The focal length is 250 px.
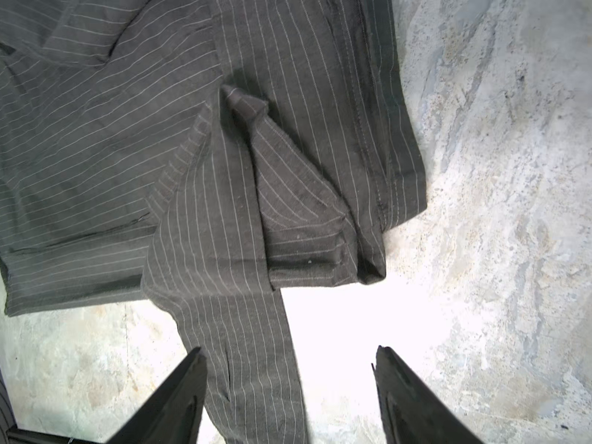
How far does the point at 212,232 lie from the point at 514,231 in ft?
0.826

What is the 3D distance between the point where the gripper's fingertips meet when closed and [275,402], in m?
0.227

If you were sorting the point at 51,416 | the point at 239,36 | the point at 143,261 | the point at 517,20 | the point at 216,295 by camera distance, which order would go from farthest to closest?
the point at 51,416 > the point at 143,261 > the point at 216,295 > the point at 239,36 > the point at 517,20

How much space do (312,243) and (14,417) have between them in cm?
78.4

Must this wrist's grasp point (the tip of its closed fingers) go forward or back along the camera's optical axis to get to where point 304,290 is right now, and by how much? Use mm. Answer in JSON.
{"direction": "forward", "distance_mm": 153}

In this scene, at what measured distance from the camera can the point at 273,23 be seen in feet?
0.718

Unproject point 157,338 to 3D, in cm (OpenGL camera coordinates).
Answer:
(-18.8, -14.7, -33.2)

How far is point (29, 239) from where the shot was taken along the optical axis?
40.9 centimetres

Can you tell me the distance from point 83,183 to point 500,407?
1.692 ft

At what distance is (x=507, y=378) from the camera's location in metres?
0.198

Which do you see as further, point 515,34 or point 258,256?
point 258,256

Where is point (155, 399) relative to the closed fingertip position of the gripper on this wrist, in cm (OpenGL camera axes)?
(-3.5, 0.3, 2.6)

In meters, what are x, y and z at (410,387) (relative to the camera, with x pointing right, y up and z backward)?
(0.033, -0.045, -0.074)

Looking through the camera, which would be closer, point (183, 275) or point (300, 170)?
point (300, 170)

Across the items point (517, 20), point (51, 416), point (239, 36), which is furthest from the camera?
point (51, 416)

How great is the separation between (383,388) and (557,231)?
0.178 metres

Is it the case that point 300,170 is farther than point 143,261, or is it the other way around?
point 143,261

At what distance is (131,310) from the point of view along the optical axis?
343 millimetres

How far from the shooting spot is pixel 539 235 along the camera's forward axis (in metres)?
0.178

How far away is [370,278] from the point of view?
0.688 ft

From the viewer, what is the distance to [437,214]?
0.648ft

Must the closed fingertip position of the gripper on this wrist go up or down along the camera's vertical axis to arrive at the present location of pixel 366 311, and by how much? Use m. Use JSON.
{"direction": "down", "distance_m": 0.026}

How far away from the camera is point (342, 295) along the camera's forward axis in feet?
0.767

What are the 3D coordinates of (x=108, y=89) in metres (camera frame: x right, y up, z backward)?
(-0.233, 0.154, -0.300)

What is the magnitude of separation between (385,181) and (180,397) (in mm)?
187

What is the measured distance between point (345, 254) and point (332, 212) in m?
0.036

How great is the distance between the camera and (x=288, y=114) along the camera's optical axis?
0.226 meters
